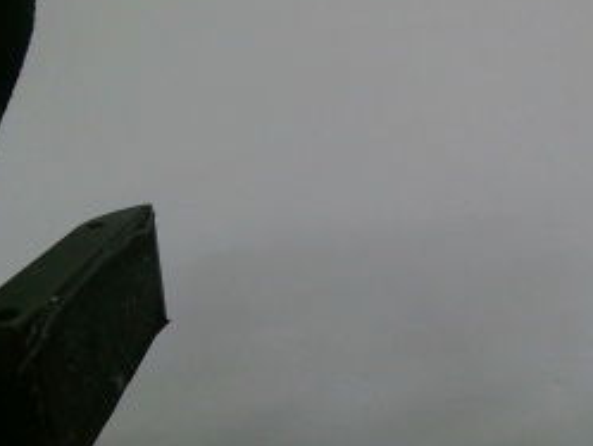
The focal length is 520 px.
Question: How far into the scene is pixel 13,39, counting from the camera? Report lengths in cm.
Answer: 133.5 centimeters

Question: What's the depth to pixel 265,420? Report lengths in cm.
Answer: 13.4 centimeters

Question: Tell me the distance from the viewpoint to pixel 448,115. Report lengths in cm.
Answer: 20.1 centimeters

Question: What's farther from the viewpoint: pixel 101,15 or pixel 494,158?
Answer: pixel 101,15

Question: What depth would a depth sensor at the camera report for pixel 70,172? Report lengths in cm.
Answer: 20.5 centimeters

